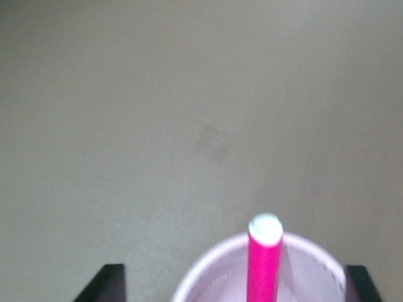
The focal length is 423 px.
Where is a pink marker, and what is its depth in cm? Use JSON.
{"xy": [262, 294], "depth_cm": 18.2}
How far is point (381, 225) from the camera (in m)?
0.290
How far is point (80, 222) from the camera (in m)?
0.264
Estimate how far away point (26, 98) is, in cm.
29.5
